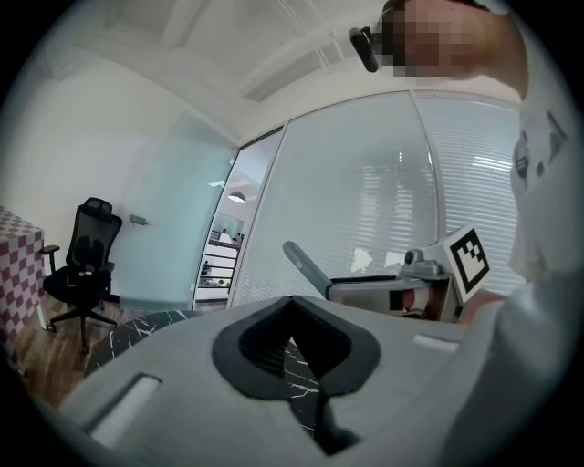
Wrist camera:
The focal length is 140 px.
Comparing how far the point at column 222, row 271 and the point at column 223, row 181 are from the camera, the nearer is the point at column 223, row 181.
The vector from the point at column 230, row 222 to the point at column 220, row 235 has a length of 1.3 ft.
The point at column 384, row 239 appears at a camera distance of 1.8 ft.
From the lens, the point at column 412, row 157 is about 1.7 ft away.
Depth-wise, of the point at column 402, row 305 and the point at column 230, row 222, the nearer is the point at column 402, row 305.
